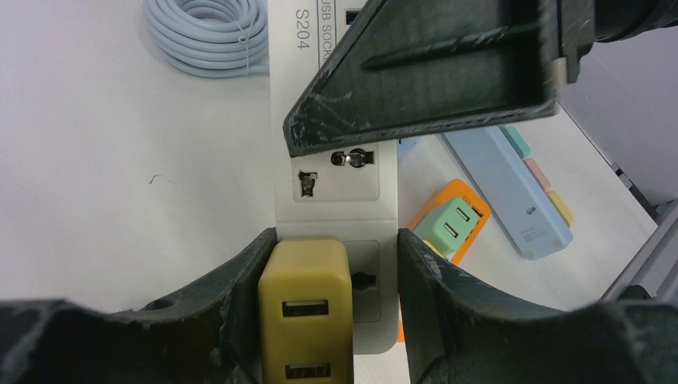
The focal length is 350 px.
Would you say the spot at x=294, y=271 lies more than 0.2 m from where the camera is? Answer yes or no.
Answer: No.
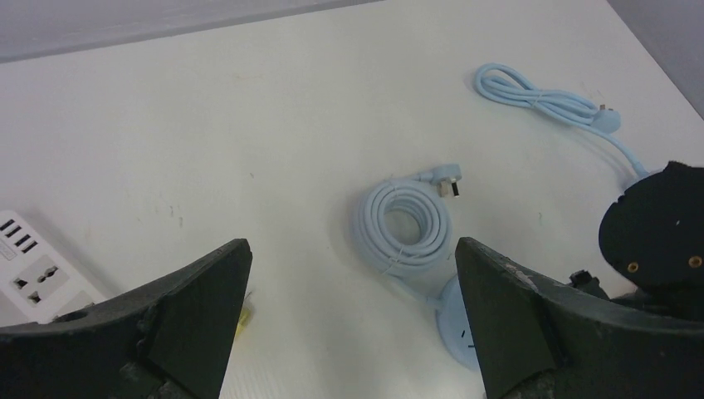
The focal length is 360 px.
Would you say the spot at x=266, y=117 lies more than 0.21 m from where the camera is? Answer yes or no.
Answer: Yes.
